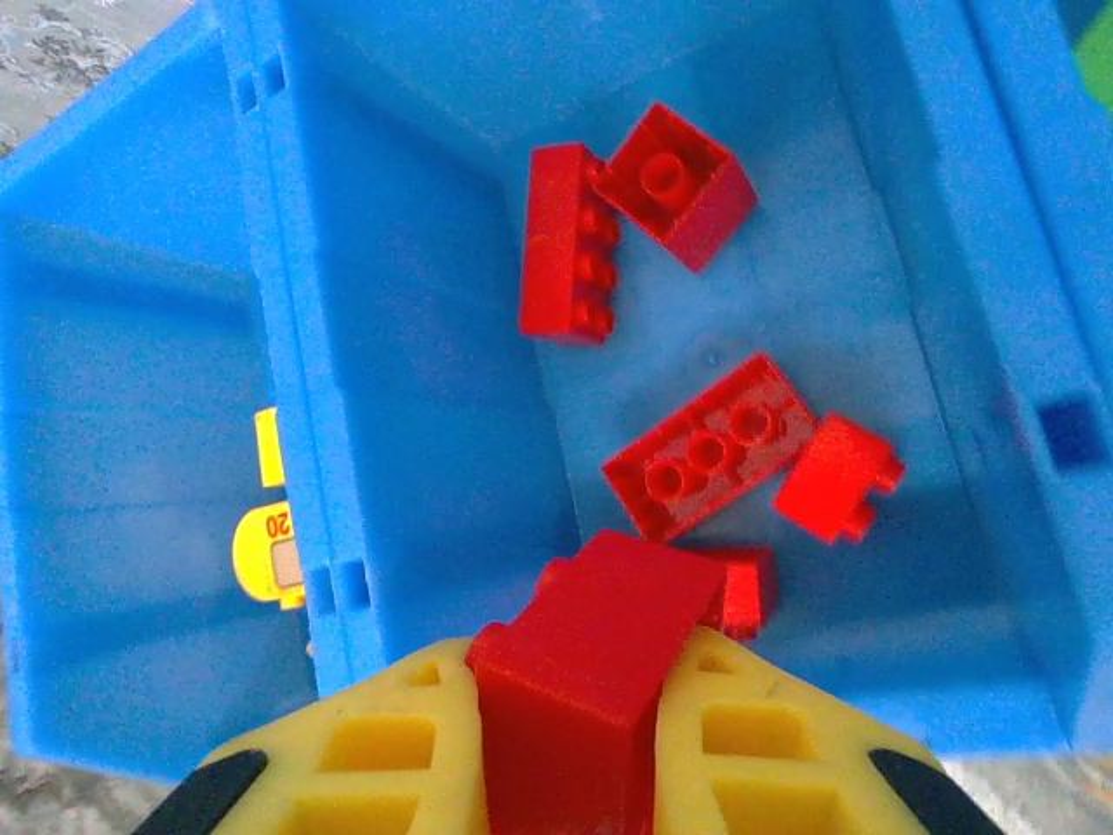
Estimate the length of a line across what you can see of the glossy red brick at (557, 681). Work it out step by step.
Physical size: about 2.2 cm
Endpoints: (468, 655), (656, 710)
Apparent size = sqrt((656 - 468)^2 + (710 - 655)^2) = 196 px
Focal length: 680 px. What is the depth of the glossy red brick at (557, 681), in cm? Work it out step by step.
Distance from the camera = focal length * physical size / apparent size = 680 * 2.2 / 196 = 7.6 cm
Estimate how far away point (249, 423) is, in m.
0.321
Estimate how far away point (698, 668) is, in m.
0.081
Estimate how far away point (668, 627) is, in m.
0.083
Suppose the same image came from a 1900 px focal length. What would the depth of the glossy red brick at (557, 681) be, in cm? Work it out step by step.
Distance from the camera = focal length * physical size / apparent size = 1900 * 2.2 / 196 = 21.3 cm
